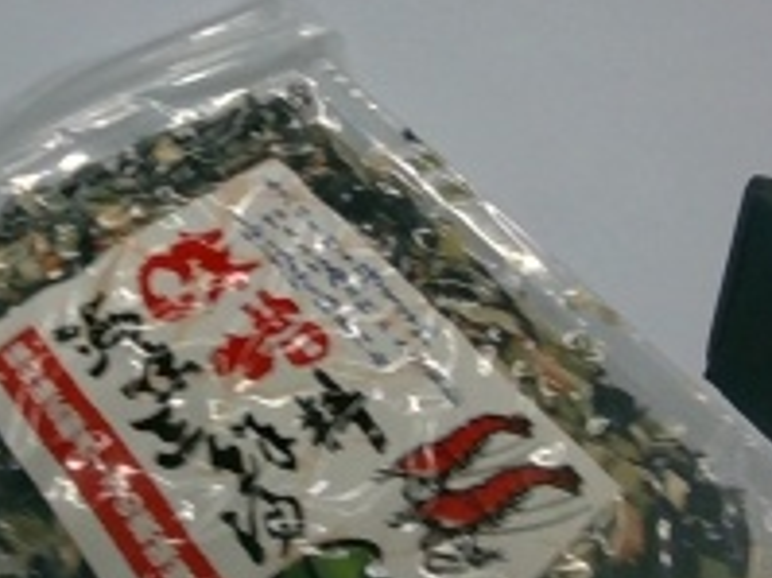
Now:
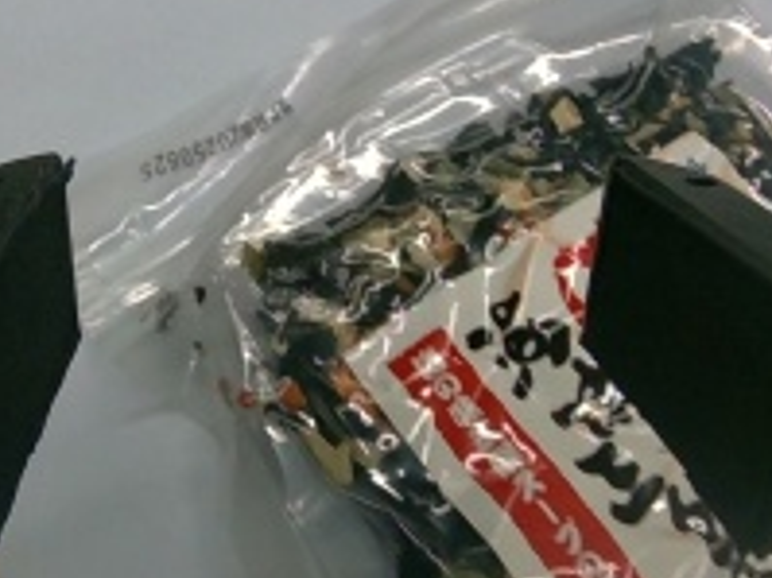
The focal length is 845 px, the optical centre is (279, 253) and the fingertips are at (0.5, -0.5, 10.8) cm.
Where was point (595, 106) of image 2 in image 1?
[193, 144]
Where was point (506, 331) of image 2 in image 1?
[91, 325]
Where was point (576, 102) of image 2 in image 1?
[176, 141]
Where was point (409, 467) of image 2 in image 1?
out of view
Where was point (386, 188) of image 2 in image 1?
[2, 218]
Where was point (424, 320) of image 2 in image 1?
[20, 321]
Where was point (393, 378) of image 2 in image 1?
out of view
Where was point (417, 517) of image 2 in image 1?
out of view
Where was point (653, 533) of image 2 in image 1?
[190, 473]
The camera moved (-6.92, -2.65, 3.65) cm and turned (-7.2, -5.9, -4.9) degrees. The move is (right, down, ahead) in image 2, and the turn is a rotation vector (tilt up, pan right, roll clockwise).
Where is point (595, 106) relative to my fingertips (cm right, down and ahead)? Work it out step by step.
In image 1: (193, 144)
Lens distortion: small
Corrected for the turn = (193, 144) rotated by (7.2, 5.9, 4.9) degrees = (294, 31)
Disparity in x = 294 - 595 = -301 px
Pixels from centre = 294 - 279 = 15 px
Depth = (focal length × move right - pixels from centre × move ahead) / disparity = (845 × (-6.92) - 15 × 3.65) / (-301) = (-5847.4 - 54.75) / (-301) = -5902.15 / (-301) = 19.6 cm
Right of the camera = (x - centre x) × depth / focal length = (595 - 279) × 19.6 / 845 = 7.3 cm
Down from the camera = (y - centre y) × depth / focal length = (106 - 253) × 19.6 / 845 = -3.4 cm
From the fingertips = (right, down, depth) - fingertips = (7.3, -3.4, 19.6) - (0.5, -0.5, 10.8) = (6.8, -2.9, 8.8) cm
Would the fingertips close on that exact spot? no
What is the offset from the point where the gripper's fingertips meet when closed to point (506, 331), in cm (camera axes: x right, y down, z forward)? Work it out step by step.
In image 1: (91, 325)
Lens distortion: small
Corrected for the turn = (91, 325) rotated by (7.2, 5.9, 4.9) degrees = (180, 206)
Disparity in x = 180 - 506 = -326 px
Pixels from centre = 180 - 279 = -99 px
Depth = (focal length × move right - pixels from centre × move ahead) / disparity = (845 × (-6.92) - (-99) × 3.65) / (-326) = (-5847.4 - (-361.35)) / (-326) = -5486.05 / (-326) = 16.8 cm
Right of the camera = (x - centre x) × depth / focal length = (506 - 279) × 16.8 / 845 = 4.5 cm
Down from the camera = (y - centre y) × depth / focal length = (331 - 253) × 16.8 / 845 = 1.6 cm
From the fingertips = (right, down, depth) - fingertips = (4.5, 1.6, 16.8) - (0.5, -0.5, 10.8) = (4.0, 2.1, 6.0) cm
Would the fingertips close on that exact spot? no
